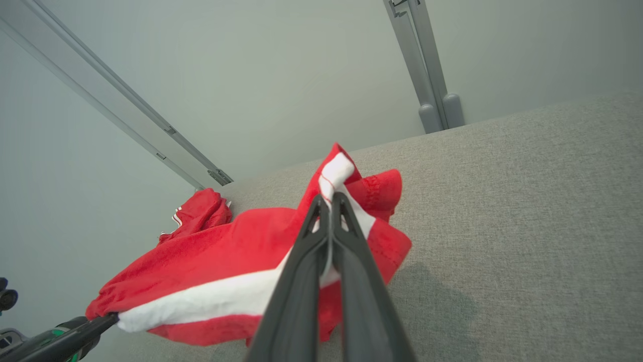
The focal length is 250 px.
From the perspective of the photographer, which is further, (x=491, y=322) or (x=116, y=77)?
(x=116, y=77)

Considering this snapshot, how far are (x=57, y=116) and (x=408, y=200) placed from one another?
102.8cm

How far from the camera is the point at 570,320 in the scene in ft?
0.548

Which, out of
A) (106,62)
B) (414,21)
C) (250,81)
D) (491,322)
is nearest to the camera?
(491,322)

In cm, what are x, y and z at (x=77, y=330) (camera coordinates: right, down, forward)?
(-20.7, 12.6, 19.6)

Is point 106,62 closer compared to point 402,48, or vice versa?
point 402,48

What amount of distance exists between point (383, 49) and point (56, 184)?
98.4 centimetres

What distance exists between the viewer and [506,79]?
0.546 metres

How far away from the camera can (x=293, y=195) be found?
0.441m

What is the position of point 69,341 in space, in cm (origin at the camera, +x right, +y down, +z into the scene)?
(-20.6, 13.1, 18.8)

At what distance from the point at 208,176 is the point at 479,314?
1157 mm

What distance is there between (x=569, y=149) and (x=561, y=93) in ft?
1.374

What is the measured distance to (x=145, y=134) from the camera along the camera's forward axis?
0.951 meters

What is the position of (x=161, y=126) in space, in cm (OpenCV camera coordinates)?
(-65.0, -21.4, 98.3)

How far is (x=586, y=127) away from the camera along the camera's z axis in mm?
256

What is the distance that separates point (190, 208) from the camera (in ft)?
1.765

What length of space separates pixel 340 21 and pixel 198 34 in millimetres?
404

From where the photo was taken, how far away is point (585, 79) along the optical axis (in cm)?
49.4

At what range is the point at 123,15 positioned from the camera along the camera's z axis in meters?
0.681

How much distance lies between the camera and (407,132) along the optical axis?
2.348 ft

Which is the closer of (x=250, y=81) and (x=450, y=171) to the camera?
(x=450, y=171)

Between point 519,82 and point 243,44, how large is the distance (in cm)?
67.5

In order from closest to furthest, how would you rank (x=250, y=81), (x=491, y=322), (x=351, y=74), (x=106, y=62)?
(x=491, y=322), (x=351, y=74), (x=250, y=81), (x=106, y=62)
